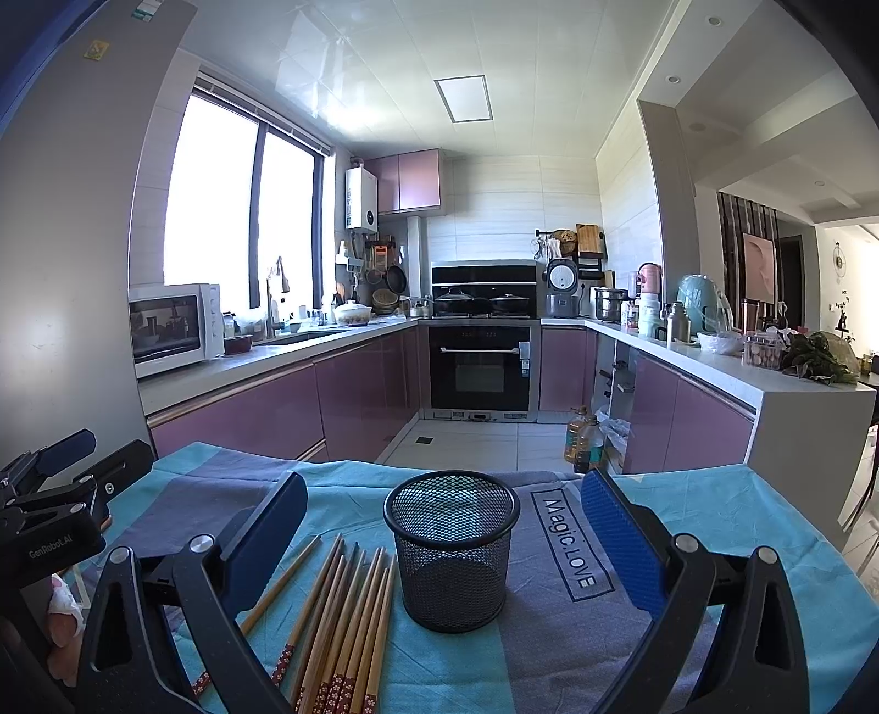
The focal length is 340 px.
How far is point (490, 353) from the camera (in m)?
2.44
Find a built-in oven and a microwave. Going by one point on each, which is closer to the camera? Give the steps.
Built-in oven: at (483, 363), depth: about 246.8 cm
Microwave: at (175, 321), depth: about 73.6 cm
Comparison: 73.6 < 246.8
Answer: microwave
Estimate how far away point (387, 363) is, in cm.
198.5
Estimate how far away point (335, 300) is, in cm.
229.3
